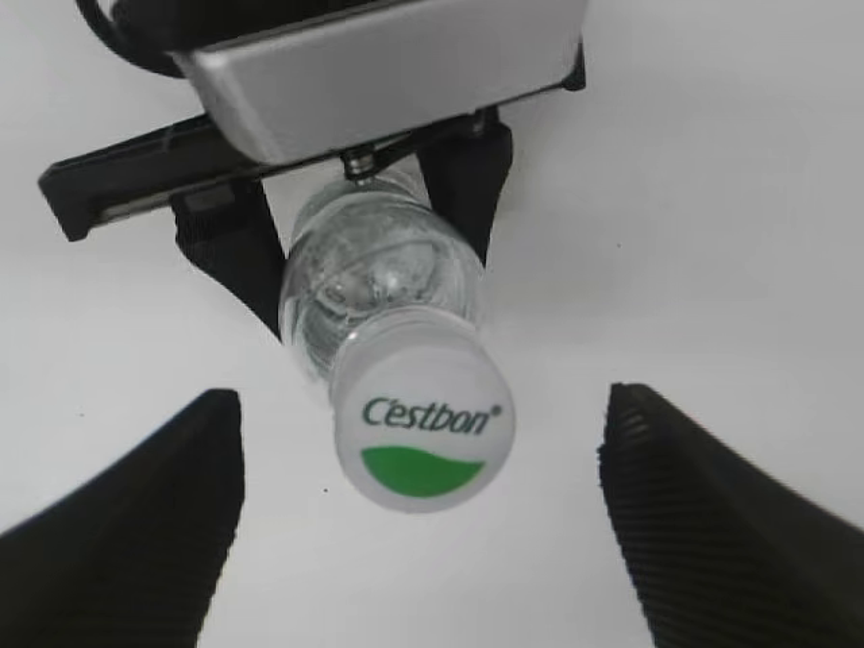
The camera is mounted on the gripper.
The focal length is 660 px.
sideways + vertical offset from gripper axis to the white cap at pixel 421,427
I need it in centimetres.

0.1 cm left; 0.8 cm up

